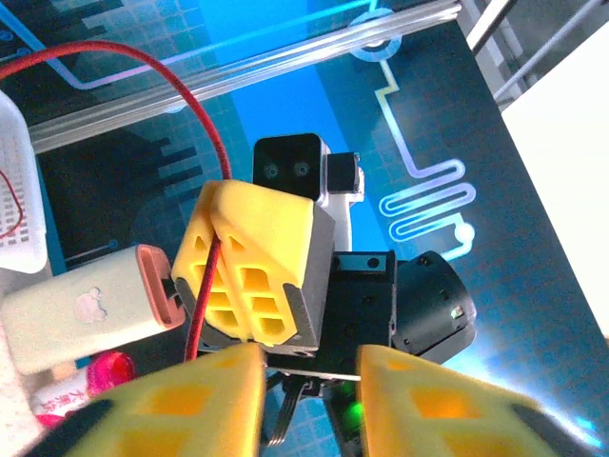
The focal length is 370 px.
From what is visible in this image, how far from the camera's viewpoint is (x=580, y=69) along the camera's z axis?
1528 millimetres

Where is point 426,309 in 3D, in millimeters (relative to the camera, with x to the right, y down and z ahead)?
(76, 51, 229)

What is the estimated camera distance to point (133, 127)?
763mm

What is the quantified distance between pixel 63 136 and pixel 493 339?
3.069 feet

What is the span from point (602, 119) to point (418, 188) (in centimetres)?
120.8

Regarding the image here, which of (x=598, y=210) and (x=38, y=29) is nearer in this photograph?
(x=38, y=29)

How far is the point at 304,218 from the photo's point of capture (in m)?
0.127

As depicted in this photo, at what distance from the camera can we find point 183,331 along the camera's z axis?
697 mm

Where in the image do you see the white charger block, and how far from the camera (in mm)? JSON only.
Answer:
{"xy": [81, 319], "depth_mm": 506}

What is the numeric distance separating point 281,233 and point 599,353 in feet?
2.807

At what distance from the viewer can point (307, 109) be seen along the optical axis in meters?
0.776

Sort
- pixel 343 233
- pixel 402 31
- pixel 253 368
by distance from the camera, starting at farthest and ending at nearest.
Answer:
1. pixel 402 31
2. pixel 343 233
3. pixel 253 368

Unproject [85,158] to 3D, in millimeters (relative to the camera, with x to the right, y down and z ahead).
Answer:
(-448, -142, 751)

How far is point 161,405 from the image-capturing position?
6.7cm

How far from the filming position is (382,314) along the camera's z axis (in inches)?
6.42

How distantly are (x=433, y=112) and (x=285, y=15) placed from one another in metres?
0.355

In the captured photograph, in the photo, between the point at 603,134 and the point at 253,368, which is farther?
the point at 603,134

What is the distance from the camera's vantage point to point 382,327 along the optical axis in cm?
15.9
